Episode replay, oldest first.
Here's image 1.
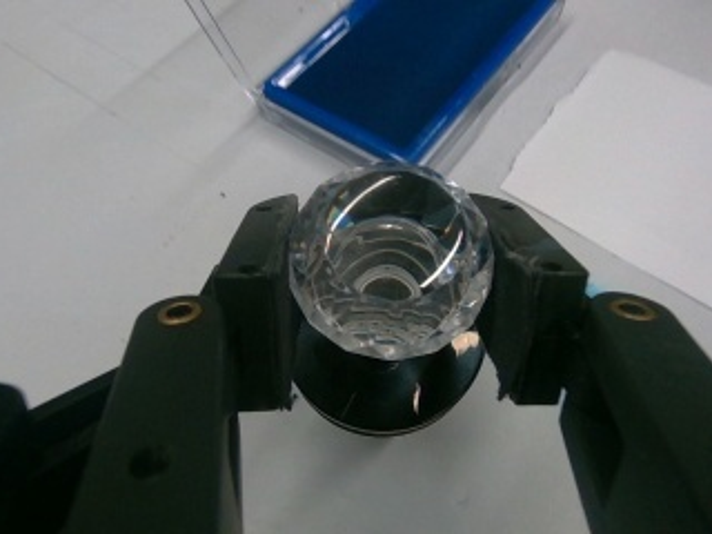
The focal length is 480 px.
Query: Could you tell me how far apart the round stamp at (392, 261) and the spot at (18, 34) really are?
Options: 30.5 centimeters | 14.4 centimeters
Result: 30.5 centimeters
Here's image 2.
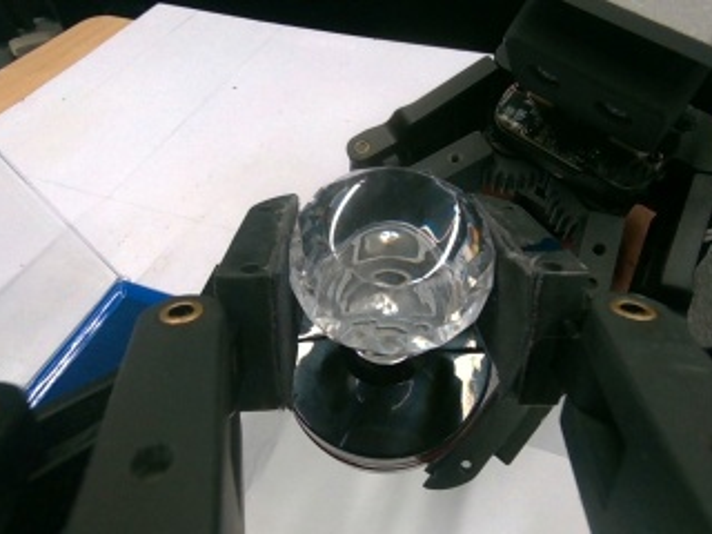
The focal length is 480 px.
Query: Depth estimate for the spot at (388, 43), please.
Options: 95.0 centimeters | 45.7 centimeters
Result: 45.7 centimeters
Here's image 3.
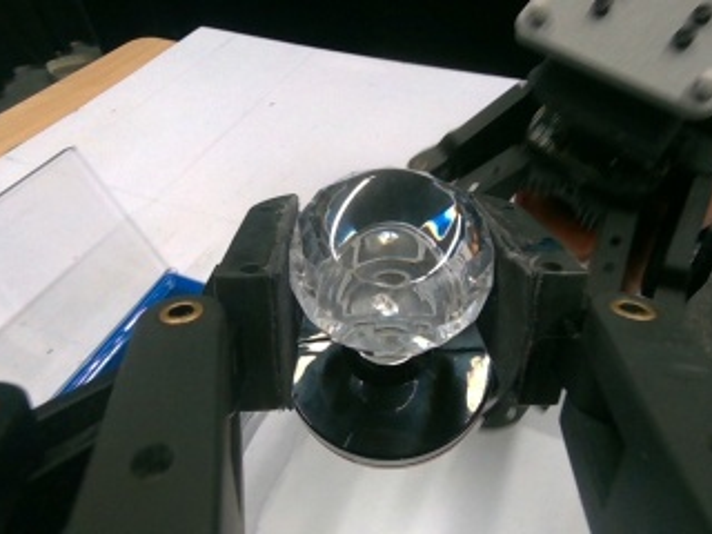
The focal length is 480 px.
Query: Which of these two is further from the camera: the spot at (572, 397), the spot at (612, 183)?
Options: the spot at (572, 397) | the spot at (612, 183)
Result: the spot at (612, 183)
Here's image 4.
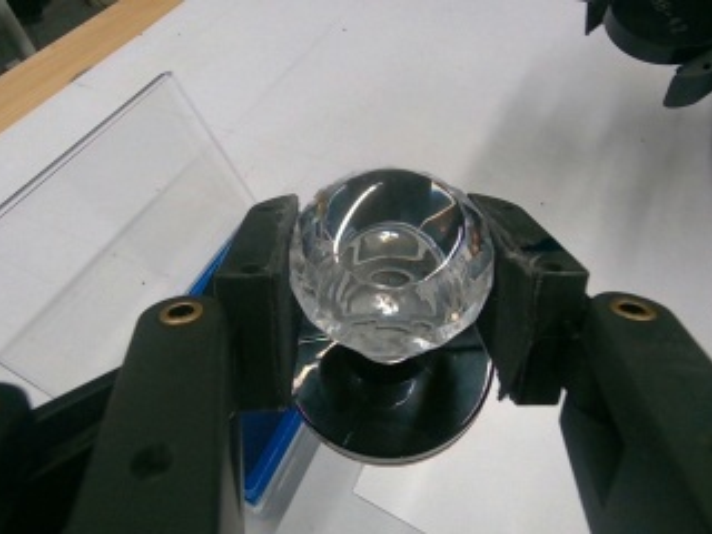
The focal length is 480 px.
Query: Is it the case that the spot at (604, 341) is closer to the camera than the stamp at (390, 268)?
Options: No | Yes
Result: Yes
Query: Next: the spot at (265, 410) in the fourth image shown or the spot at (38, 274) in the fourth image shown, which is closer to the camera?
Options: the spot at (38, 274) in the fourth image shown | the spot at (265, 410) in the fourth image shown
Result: the spot at (265, 410) in the fourth image shown
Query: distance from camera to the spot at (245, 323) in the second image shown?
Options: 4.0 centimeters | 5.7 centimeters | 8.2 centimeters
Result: 8.2 centimeters
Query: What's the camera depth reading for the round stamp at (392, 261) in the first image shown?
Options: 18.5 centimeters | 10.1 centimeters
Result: 10.1 centimeters
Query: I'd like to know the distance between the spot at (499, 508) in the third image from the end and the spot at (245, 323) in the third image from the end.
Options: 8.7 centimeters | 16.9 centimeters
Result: 16.9 centimeters
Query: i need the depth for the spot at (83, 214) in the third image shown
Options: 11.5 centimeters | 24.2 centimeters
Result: 24.2 centimeters
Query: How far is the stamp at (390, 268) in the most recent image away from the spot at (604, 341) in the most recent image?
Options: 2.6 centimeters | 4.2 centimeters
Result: 4.2 centimeters
